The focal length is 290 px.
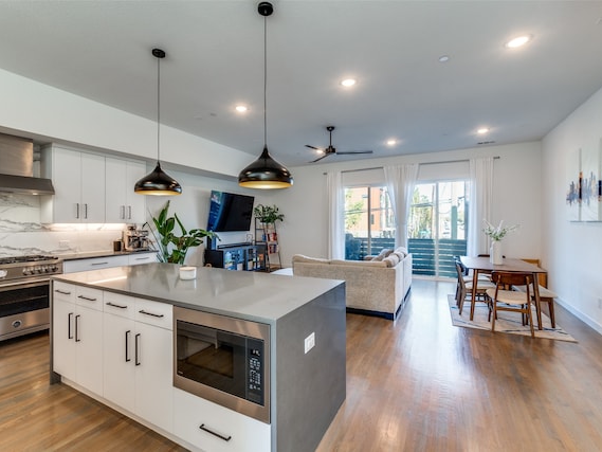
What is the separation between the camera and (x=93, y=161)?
4008 millimetres

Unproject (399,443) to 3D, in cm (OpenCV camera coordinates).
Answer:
(62, 138, 187)

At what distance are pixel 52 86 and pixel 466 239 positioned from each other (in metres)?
7.73

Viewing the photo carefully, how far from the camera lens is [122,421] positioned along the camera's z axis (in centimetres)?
198

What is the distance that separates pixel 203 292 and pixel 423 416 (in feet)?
5.93

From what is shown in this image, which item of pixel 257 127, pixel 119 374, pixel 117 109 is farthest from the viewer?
pixel 257 127

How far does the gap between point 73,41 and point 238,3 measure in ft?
5.30

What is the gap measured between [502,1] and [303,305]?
2567mm

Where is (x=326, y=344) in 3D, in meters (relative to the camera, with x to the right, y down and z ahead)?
(0.16, 0.77, 1.89)

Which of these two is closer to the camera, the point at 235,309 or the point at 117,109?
the point at 235,309

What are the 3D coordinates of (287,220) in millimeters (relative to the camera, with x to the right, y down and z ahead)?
(-420, -151, 8271)

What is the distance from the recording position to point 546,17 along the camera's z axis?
7.72ft

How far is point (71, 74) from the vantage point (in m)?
3.02

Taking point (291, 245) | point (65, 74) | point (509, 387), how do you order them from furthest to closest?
point (291, 245), point (65, 74), point (509, 387)

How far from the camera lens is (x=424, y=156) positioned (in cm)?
680

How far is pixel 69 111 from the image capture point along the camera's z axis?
11.3ft

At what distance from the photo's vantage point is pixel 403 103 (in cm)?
397

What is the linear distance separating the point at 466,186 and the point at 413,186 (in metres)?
1.10

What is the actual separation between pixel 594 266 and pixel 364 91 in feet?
12.1

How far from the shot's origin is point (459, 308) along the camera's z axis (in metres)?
4.51

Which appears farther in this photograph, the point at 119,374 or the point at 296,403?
the point at 119,374

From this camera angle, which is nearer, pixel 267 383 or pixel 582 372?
pixel 267 383

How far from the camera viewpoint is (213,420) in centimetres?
154
